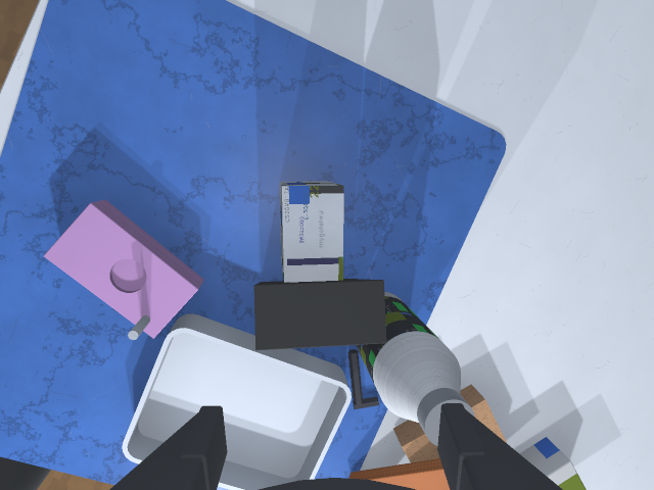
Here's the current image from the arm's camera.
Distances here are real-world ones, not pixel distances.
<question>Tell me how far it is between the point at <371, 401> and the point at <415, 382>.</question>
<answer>approx. 157 millimeters</answer>
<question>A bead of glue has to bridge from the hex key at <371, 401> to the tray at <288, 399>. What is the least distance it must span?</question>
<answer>approx. 5 millimeters</answer>
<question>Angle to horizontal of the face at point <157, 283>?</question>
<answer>approx. 0 degrees</answer>
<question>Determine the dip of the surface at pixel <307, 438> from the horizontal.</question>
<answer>approx. 1 degree</answer>
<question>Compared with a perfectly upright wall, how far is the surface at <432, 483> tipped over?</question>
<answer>approx. 64 degrees</answer>
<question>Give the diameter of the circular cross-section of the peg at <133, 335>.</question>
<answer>approx. 7 millimeters</answer>
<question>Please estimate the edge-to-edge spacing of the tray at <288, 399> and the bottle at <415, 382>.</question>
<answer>approx. 28 millimeters</answer>
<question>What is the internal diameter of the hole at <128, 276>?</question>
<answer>approx. 27 millimeters</answer>
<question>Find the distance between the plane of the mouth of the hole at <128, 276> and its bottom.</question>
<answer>approx. 5 millimeters</answer>
